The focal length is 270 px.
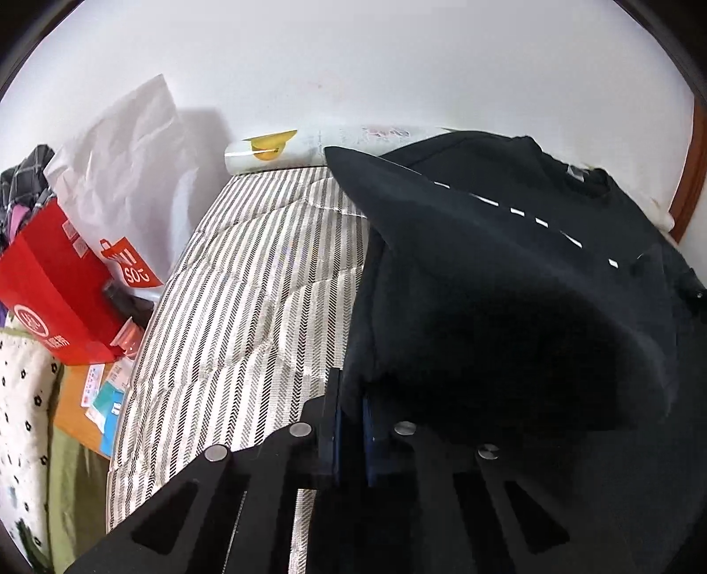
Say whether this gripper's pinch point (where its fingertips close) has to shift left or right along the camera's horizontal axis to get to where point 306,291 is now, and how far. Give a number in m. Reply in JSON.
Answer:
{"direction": "left", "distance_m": 0.026}

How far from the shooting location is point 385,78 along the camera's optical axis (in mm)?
235

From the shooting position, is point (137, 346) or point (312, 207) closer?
point (312, 207)

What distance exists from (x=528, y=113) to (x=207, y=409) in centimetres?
46.5

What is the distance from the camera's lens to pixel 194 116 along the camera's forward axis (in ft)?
0.823

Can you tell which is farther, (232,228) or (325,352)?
(232,228)

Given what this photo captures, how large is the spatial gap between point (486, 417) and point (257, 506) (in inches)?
4.18

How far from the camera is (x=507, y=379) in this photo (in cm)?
10.9

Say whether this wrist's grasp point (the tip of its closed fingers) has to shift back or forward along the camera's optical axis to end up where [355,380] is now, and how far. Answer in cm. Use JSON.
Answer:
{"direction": "back", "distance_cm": 2.3}

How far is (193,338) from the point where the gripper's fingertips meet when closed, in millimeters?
97

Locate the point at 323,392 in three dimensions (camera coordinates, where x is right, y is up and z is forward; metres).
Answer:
(-0.012, -0.042, 0.126)

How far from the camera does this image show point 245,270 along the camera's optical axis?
0.586 ft

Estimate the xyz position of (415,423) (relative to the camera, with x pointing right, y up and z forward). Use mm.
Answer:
(21, -37, 79)

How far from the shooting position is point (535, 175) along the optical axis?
0.222 metres

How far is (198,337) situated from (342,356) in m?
0.088

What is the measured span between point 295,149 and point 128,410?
28.5cm

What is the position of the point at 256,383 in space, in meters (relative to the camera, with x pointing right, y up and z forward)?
(-0.047, -0.039, 0.129)

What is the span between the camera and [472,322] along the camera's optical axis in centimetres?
11.3

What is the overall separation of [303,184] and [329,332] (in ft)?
0.579

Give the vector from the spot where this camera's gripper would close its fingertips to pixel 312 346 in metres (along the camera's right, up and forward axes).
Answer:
(-0.019, 0.014, 0.011)

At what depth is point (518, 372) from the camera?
10.8cm

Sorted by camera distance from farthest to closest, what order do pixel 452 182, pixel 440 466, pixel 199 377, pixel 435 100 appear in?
pixel 435 100 → pixel 452 182 → pixel 199 377 → pixel 440 466

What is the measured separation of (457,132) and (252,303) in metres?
0.278

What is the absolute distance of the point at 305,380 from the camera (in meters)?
0.130

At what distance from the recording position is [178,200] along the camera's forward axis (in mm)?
264

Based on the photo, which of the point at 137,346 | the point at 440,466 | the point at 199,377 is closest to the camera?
the point at 440,466

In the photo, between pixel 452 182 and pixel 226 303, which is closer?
pixel 226 303
